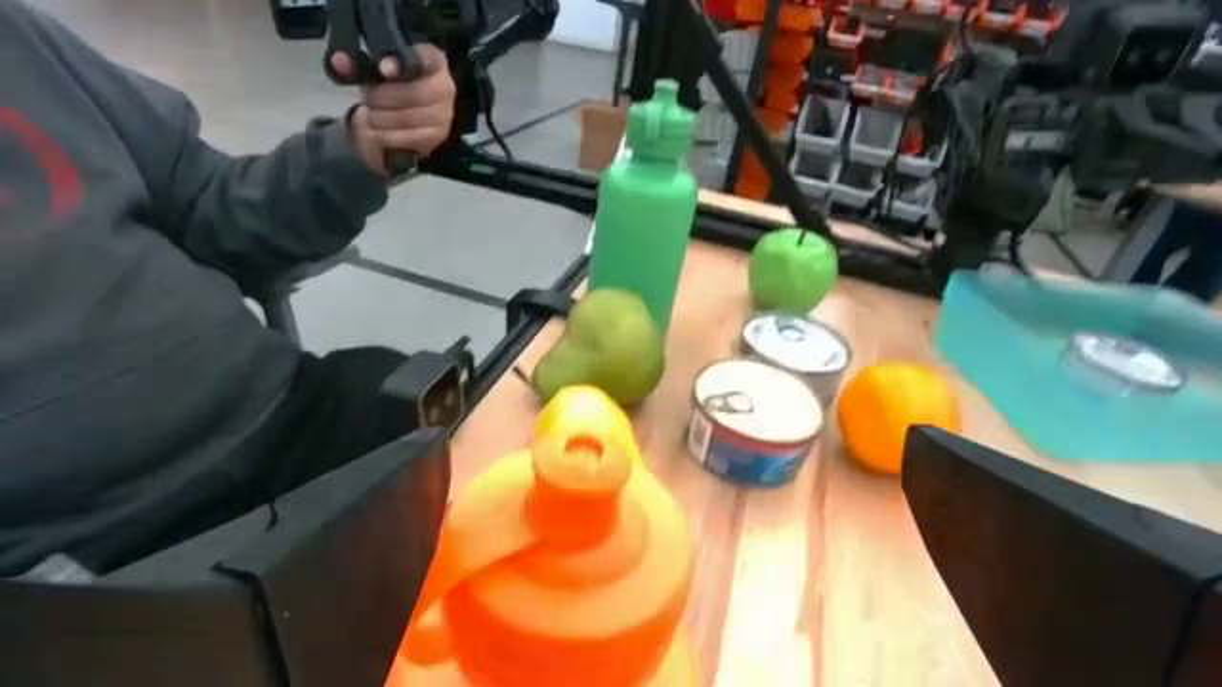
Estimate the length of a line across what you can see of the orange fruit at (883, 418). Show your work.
Physical size ≈ 7.4 cm
Endpoints: (845, 444), (943, 378)
Size in the image = √((943 − 845)² + (444 − 378)²) = 118 px
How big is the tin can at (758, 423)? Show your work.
Physical size ≈ 7.5 cm
Endpoints: (693, 411), (817, 435)
Size in the image = √((817 − 693)² + (435 − 411)²) = 126 px
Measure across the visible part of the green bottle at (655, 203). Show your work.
Physical size ≈ 6.9 cm
Endpoints: (600, 190), (693, 212)
Size in the image = √((693 − 600)² + (212 − 190)²) = 96 px
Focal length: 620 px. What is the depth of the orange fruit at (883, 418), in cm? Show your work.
Depth = focal length × physical size ÷ size in the image = 620 × 7.4 ÷ 118 = 38.9 cm
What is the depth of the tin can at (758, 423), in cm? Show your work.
Depth = focal length × physical size ÷ size in the image = 620 × 7.5 ÷ 126 = 36.9 cm
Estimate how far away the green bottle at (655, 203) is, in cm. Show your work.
Depth = focal length × physical size ÷ size in the image = 620 × 6.9 ÷ 96 = 44.6 cm
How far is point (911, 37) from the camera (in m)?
1.960
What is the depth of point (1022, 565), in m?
0.078
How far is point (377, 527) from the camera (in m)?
0.081
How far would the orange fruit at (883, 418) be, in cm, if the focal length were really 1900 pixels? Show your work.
Depth = focal length × physical size ÷ size in the image = 1900 × 7.4 ÷ 118 = 119.2 cm
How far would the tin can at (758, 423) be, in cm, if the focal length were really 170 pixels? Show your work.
Depth = focal length × physical size ÷ size in the image = 170 × 7.5 ÷ 126 = 10.1 cm
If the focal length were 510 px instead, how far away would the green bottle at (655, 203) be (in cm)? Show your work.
Depth = focal length × physical size ÷ size in the image = 510 × 6.9 ÷ 96 = 36.7 cm
